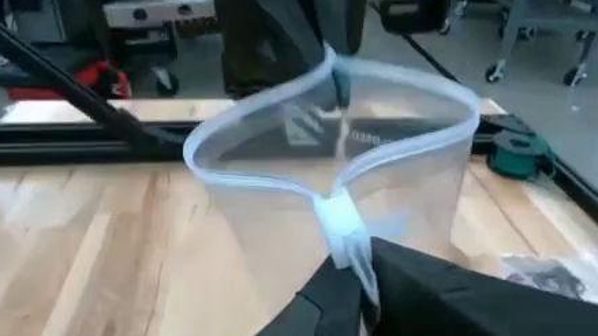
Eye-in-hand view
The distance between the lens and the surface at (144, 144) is 0.5 m.
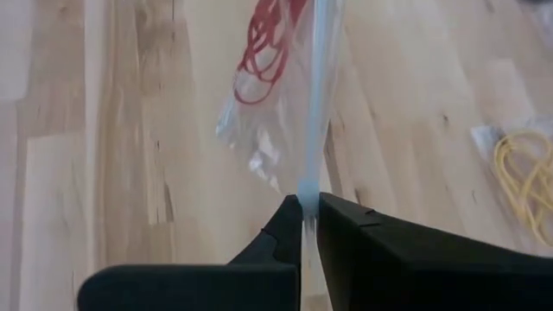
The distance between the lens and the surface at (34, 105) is 0.2 m.
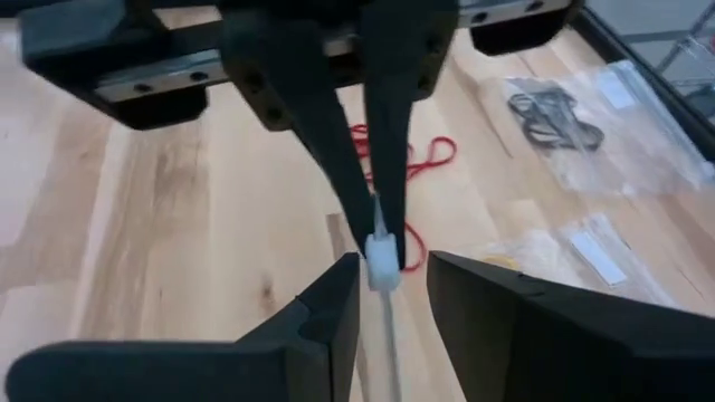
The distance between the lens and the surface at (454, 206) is 0.3 m.
